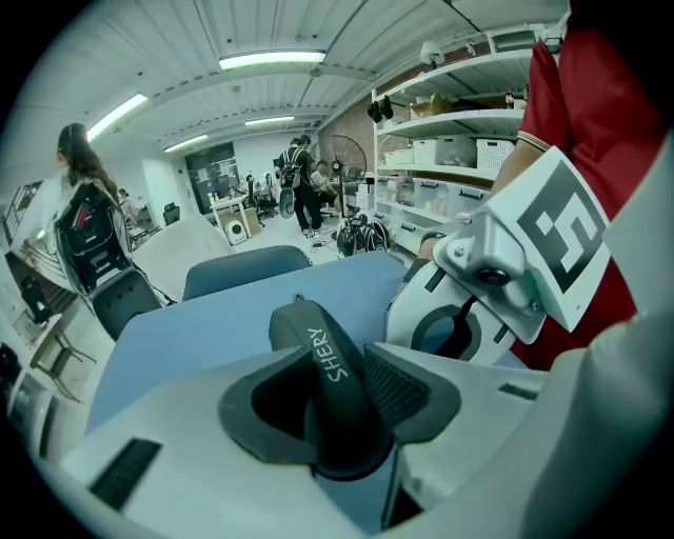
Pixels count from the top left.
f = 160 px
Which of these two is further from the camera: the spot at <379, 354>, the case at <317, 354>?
the case at <317, 354>
